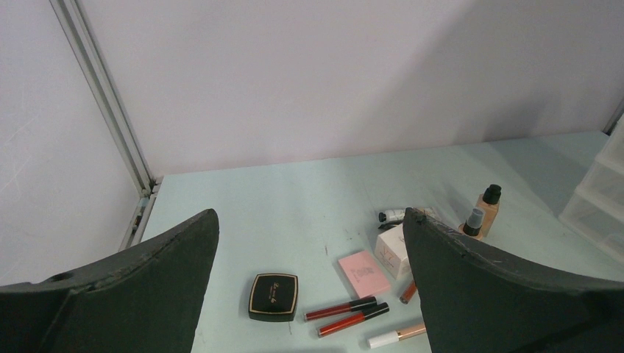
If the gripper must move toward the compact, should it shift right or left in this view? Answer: Left
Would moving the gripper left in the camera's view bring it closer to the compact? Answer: Yes
